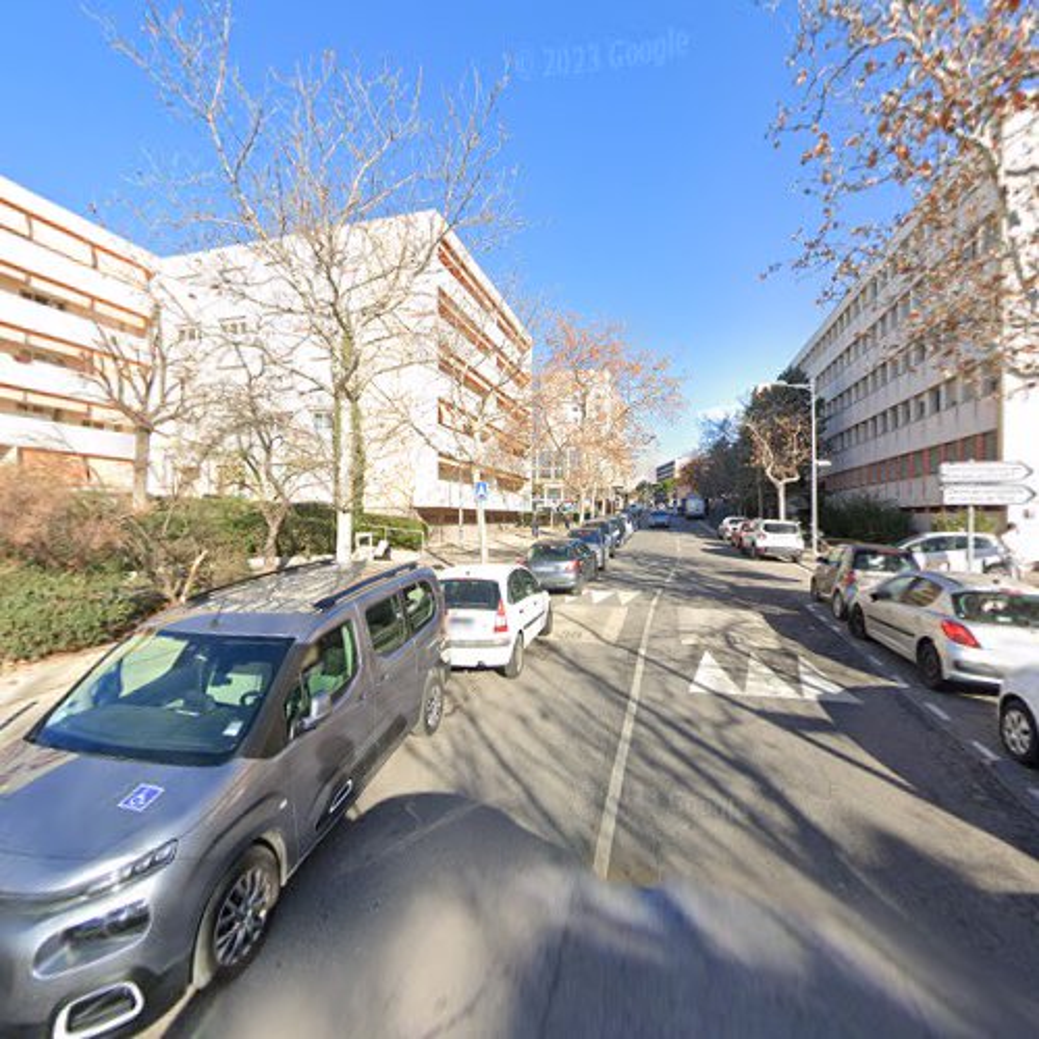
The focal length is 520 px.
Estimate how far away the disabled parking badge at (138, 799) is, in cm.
236.5
